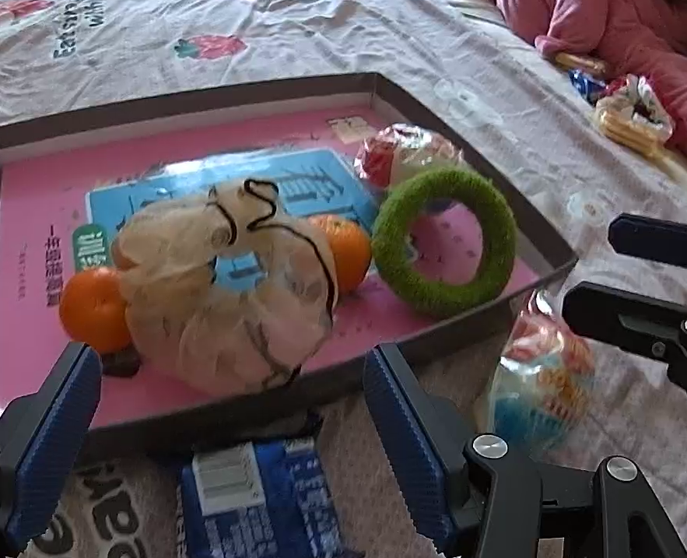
the point at 436,357 distance from viewpoint (meters): 0.224
depth to the point at 104,454 (meters): 0.154
estimated depth of the point at 488,389 (meters): 0.197
the point at 304,160 distance to camera (meters): 0.312
the point at 519,436 depth (from camera) (meters): 0.180
line length the point at 304,160 to the point at 104,454 (meters): 0.224
the point at 257,483 depth from viewpoint (meters): 0.153
the point at 436,357 to the point at 519,436 straight line (meters): 0.059
